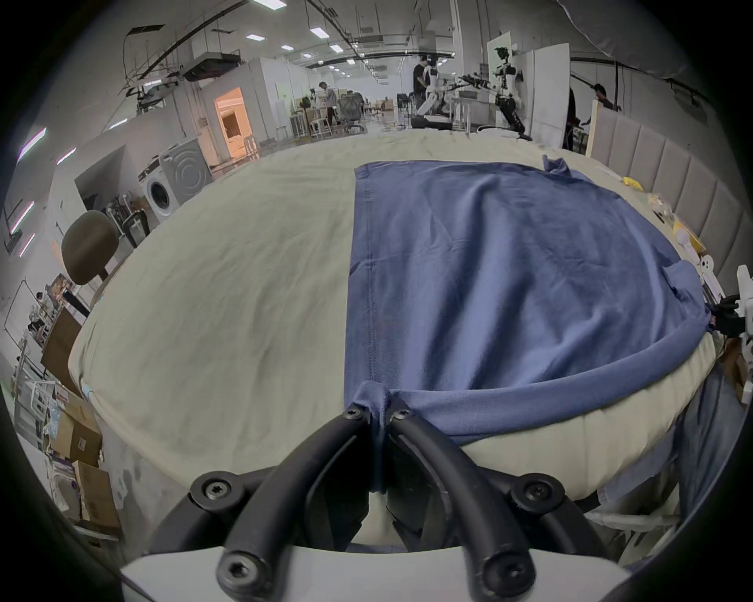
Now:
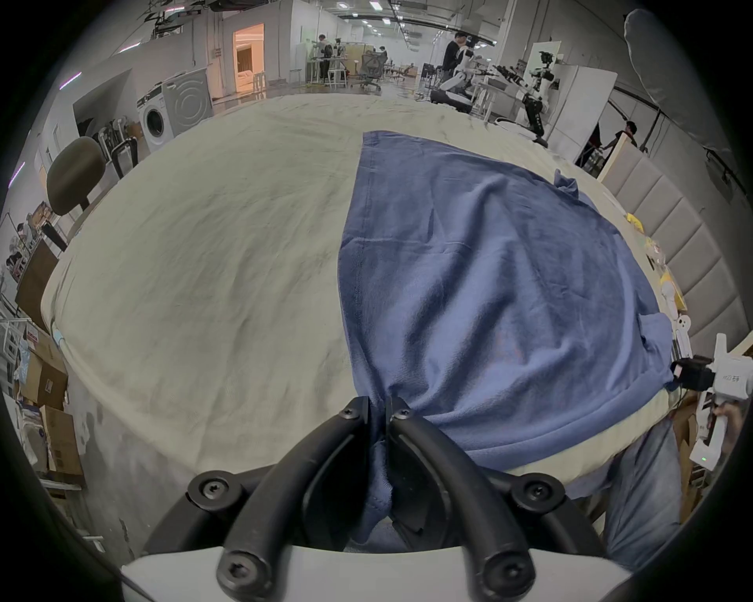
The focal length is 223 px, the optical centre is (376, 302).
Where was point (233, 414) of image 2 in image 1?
[260, 442]
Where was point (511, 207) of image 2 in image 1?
[508, 200]
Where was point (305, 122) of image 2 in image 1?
[300, 171]
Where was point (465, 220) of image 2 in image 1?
[465, 221]
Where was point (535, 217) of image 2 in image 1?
[534, 204]
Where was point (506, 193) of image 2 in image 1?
[500, 189]
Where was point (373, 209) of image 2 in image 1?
[376, 231]
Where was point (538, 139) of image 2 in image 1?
[521, 136]
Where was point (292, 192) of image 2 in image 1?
[298, 232]
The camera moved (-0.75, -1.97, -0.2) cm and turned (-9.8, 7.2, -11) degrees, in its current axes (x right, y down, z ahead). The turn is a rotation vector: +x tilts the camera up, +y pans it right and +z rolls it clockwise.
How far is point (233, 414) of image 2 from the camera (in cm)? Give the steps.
Match in image 1: (260, 442)
Lens distortion: too large to triangulate
Estimated depth ~ 11.1 cm
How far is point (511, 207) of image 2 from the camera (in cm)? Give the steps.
Match in image 1: (508, 200)
Lens distortion: too large to triangulate
Estimated depth ~ 25.6 cm
